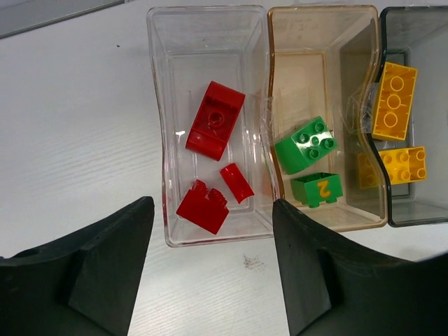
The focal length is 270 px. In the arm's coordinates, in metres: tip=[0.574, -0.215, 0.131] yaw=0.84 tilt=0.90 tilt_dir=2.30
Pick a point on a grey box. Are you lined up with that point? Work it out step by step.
Grey box: at (420, 35)
Going straight down, the gripper lands at: (206, 198)
Gap right in the image ≈ 0.186 m
Gap up in the image ≈ 0.139 m
Image right, in the arm's axes = (cos(yaw), sin(yaw)) = (cos(0.84), sin(0.84)) = (0.667, 0.745)
Image up, in the arm's axes = (-sin(yaw), cos(yaw)) = (-0.745, 0.667)
Move = gap right × image right + gap up × image up = 0.186 × (0.667, 0.745) + 0.139 × (-0.745, 0.667) = (0.021, 0.231) m
Goal = tip + move = (0.574, -0.215) + (0.021, 0.231) = (0.595, 0.016) m
Length of the move = √(0.021² + 0.231²) = 0.232 m
Lined up (within 0.02 m)? 0.232 ≥ 0.02, so no
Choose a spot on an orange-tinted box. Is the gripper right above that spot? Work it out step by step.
Orange-tinted box: at (301, 77)
Going straight down, the gripper lands at: (206, 198)
Gap right in the image ≈ 0.090 m
Gap up in the image ≈ 0.106 m
Image right, in the arm's axes = (cos(yaw), sin(yaw)) = (cos(0.84), sin(0.84)) = (0.667, 0.745)
Image up, in the arm's axes = (-sin(yaw), cos(yaw)) = (-0.745, 0.667)
Move = gap right × image right + gap up × image up = 0.090 × (0.667, 0.745) + 0.106 × (-0.745, 0.667) = (-0.019, 0.138) m
Goal = tip + move = (0.574, -0.215) + (-0.019, 0.138) = (0.555, -0.077) m
Length of the move = √((-0.019)² + 0.138²) = 0.139 m
Lined up (within 0.02 m)? 0.139 ≥ 0.02, so no
